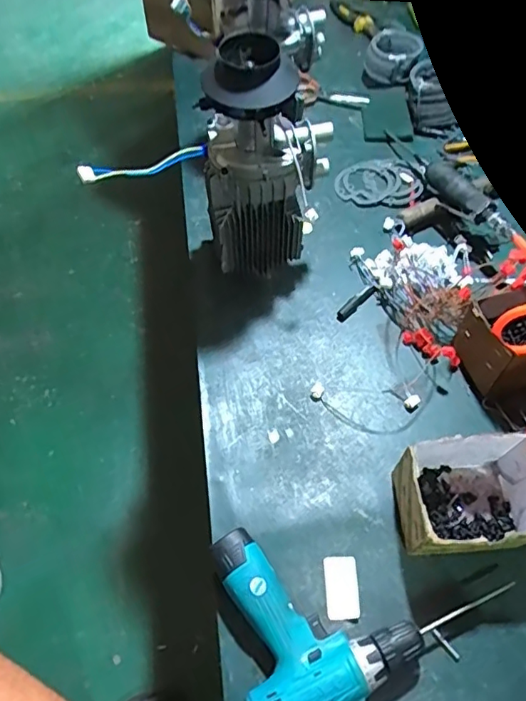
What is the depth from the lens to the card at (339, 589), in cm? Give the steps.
Edge pixels: (339, 556), (344, 621)
Real size parallel to the image plane ≈ 7.4 cm
Size in pixels = √((344 - 339)² + (621 - 556)²) = 65 px
Focal length ≈ 530 px
Distance from the camera = focal length · real size / size in pixels = 530 · 7.4 / 65 = 60.3 cm
